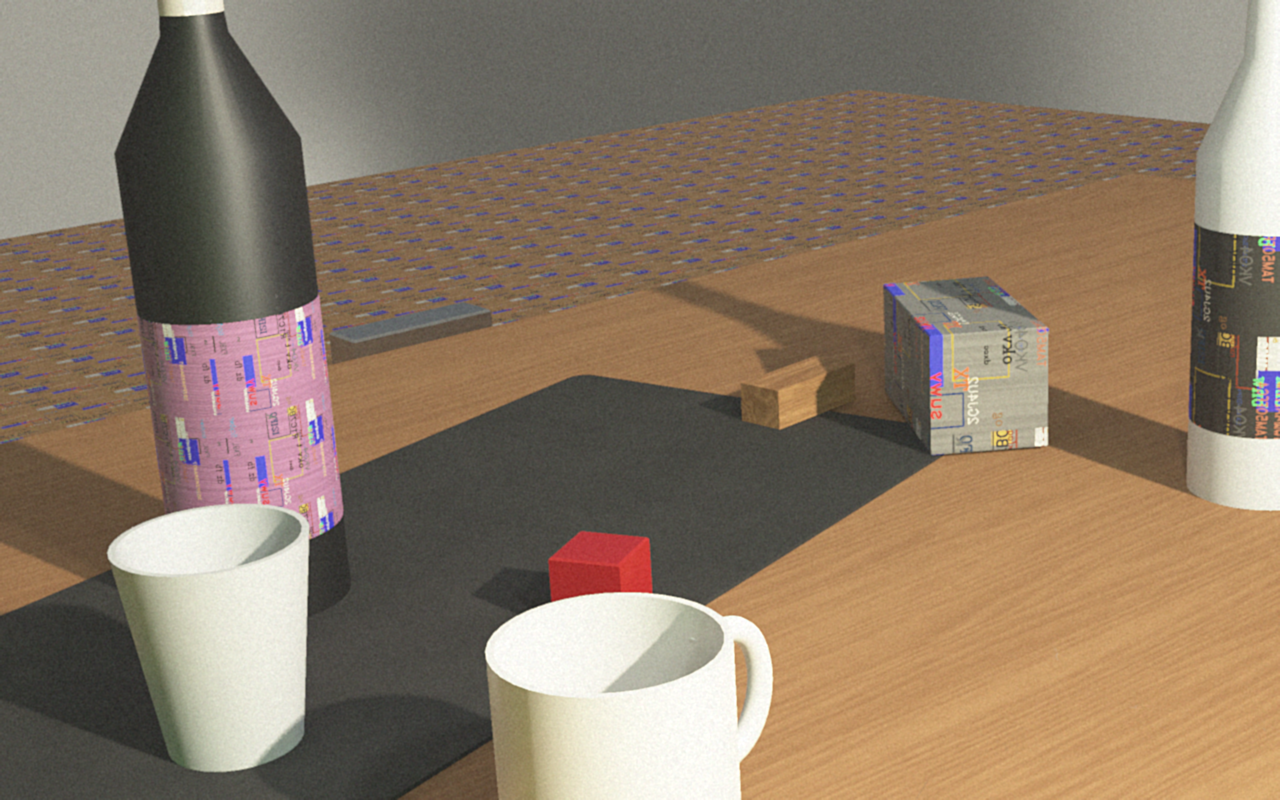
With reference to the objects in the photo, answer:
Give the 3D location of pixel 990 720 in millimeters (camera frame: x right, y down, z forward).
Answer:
(148, 135, 773)

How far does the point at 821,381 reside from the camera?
117.9cm

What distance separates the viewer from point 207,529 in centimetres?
80.1

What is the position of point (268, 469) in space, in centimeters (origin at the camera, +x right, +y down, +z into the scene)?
(-17.9, 3.4, 88.5)

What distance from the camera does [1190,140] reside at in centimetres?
562.4

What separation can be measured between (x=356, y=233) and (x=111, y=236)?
2.402ft

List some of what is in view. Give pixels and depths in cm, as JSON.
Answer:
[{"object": "bottle", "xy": [229, 290], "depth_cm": 85.7}, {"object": "mug", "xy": [629, 727], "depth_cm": 61.7}]

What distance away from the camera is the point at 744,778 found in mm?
737

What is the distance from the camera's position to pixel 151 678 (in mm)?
758

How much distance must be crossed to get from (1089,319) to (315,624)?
0.704 meters

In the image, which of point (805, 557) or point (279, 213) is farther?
point (805, 557)

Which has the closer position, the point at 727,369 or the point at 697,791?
the point at 697,791

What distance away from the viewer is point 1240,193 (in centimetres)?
94.2

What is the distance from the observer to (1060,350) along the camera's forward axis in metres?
1.299

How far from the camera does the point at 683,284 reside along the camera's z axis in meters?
1.556

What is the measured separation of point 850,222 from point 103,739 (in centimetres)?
407.6

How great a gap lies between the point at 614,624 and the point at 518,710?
0.259 ft

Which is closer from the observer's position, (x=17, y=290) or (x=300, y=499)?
(x=300, y=499)
